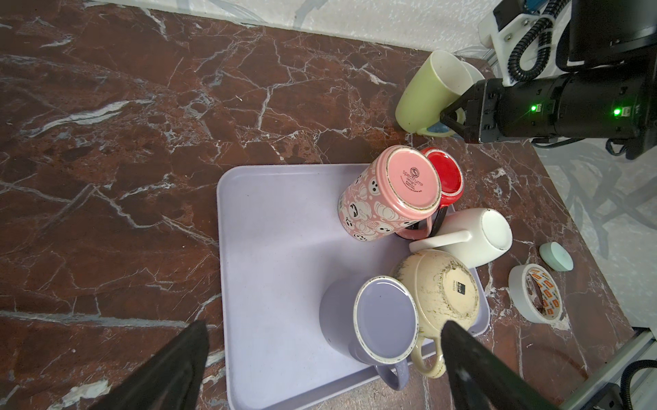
1. Give the horizontal direction the white mug at column 476, row 241 has to move in to be centred in the image.
left
2. With the green mug at column 423, row 96 as the fixed target, is the pink mug at column 391, row 198 moved down or up in the image?
up
3. State whether the fingertips appear to the right or left of the pink mug at column 391, row 198 in the image.
left
4. Which lateral direction should the end effector move to get clear of the green mug at column 423, row 96?
left
5. With respect to the green mug at column 423, row 96, does the white mug at column 476, row 241 appear down or up in the frame?
down
